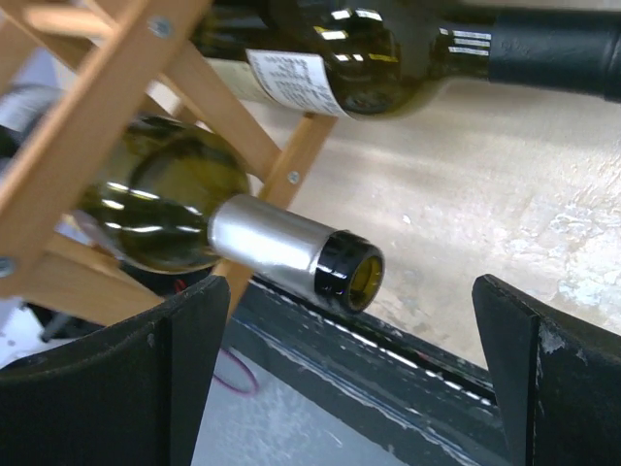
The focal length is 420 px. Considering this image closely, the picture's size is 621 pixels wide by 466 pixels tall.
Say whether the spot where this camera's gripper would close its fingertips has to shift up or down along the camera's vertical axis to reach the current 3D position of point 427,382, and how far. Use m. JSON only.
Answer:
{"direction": "down", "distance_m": 0.104}

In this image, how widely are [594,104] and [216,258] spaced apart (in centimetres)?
20.6

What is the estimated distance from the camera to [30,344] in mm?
460

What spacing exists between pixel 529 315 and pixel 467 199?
0.179 meters

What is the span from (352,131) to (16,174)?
8.45 inches

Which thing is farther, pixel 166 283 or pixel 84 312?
pixel 166 283

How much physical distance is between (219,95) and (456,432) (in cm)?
30.2

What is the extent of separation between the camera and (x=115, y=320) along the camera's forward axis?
19.5 cm

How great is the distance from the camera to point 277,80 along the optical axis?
19.6cm

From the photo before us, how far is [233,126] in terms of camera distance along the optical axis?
8.43 inches

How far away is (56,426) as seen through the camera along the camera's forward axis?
6.7 centimetres

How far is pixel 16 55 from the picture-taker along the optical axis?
0.243m

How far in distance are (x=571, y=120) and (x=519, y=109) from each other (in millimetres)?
28

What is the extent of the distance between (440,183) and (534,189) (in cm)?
6.1

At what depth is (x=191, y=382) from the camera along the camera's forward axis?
0.119 metres

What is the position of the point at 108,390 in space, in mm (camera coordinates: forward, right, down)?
(80, -37, 29)

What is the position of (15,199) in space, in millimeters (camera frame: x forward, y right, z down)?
(149, -97, -11)

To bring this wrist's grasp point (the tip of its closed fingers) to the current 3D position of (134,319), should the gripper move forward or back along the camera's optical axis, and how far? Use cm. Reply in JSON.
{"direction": "back", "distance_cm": 4.2}

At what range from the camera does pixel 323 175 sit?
345 mm

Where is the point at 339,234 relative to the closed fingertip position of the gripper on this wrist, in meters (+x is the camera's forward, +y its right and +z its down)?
(0.011, -0.003, -0.017)

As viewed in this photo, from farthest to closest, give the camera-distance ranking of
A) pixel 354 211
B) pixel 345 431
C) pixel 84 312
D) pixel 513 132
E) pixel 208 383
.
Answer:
1. pixel 345 431
2. pixel 354 211
3. pixel 513 132
4. pixel 84 312
5. pixel 208 383

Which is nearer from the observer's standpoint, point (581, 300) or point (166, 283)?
point (581, 300)

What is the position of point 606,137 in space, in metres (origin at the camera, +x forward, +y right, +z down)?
(0.202, 0.153, -0.050)

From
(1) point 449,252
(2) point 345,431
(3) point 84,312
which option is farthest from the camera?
(2) point 345,431

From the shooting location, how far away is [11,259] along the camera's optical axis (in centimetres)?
15.5

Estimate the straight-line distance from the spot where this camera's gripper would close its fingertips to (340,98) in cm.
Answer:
8.3

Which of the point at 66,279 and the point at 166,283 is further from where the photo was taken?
the point at 166,283
